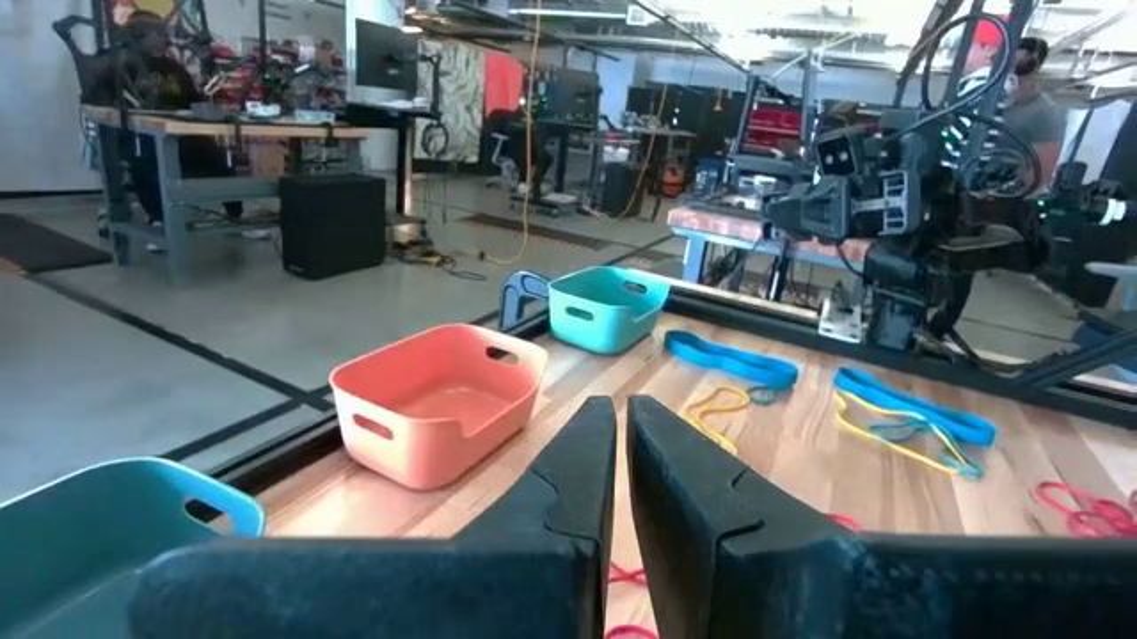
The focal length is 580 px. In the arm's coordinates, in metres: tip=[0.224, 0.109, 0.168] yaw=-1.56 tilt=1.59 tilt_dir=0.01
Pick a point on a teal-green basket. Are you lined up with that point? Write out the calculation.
Teal-green basket: at (96, 522)
Where the gripper would land, going straight down: below the picture
Offset right in the picture ≈ -0.221 m
Offset up in the picture ≈ 0.124 m
Picture right, in the arm's axes = (cos(yaw), sin(yaw)) = (cos(-1.56), sin(-1.56)) = (0.011, -1.000)
Picture up, in the arm's axes = (-sin(yaw), cos(yaw)) = (1.000, 0.011)
Move = offset right × picture right + offset up × picture up = -0.221 × (0.011, -1.000) + 0.124 × (1.000, 0.011) = (0.122, 0.222) m
New position = tip + move = (0.224, 0.109) + (0.122, 0.222) = (0.346, 0.331) m
Distance to move = √(0.122² + 0.222²) = 0.253 m
Lined up (within 0.02 m)? 0.253 ≥ 0.02, so no
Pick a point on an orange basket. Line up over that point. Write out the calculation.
Orange basket: at (436, 396)
Where the gripper would land, going straight down: below the picture
Offset right in the picture ≈ -0.109 m
Offset up in the picture ≈ 0.336 m
Picture right, in the arm's axes = (cos(yaw), sin(yaw)) = (cos(-1.56), sin(-1.56)) = (0.011, -1.000)
Picture up, in the arm's axes = (-sin(yaw), cos(yaw)) = (1.000, 0.011)
Move = offset right × picture right + offset up × picture up = -0.109 × (0.011, -1.000) + 0.336 × (1.000, 0.011) = (0.335, 0.113) m
New position = tip + move = (0.224, 0.109) + (0.335, 0.113) = (0.559, 0.222) m
Distance to move = √(0.335² + 0.113²) = 0.354 m
Lined up before moving (within 0.02 m)? 0.354 ≥ 0.02, so no
